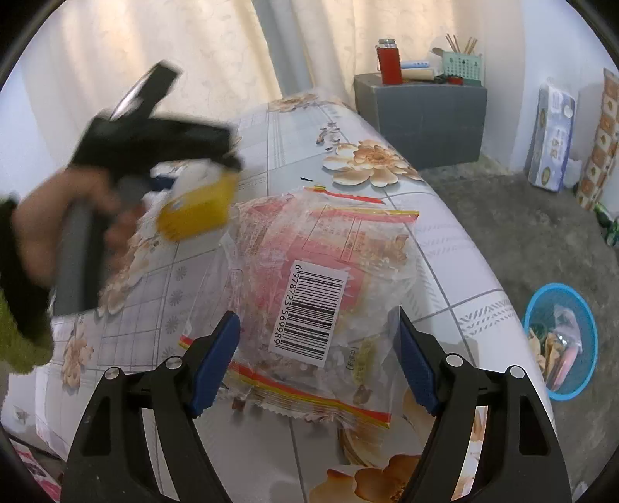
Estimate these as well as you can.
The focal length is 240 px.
Q1. What distance separates the spot at pixel column 389, row 454 from the spot at pixel column 279, row 441?
(a) 0.056 m (b) 0.102 m
A1. a

Q2. Compare the depth of the spot at pixel column 136, row 257 and the spot at pixel column 315, row 428; which is closer to the camera?
(a) the spot at pixel column 136, row 257 (b) the spot at pixel column 315, row 428
A2. b

Q3. closer to camera: the spot at pixel column 426, row 373 or the spot at pixel column 153, row 213?
(a) the spot at pixel column 153, row 213 (b) the spot at pixel column 426, row 373
A3. b

Q4. how far between the spot at pixel column 315, row 428 and the spot at pixel column 426, row 373
(a) 0.065 m (b) 0.023 m (c) 0.039 m (d) 0.109 m
A4. a

Q5. Distance from the spot at pixel column 136, row 257 to the spot at pixel column 349, row 438?
(a) 0.276 m (b) 0.149 m
A5. a

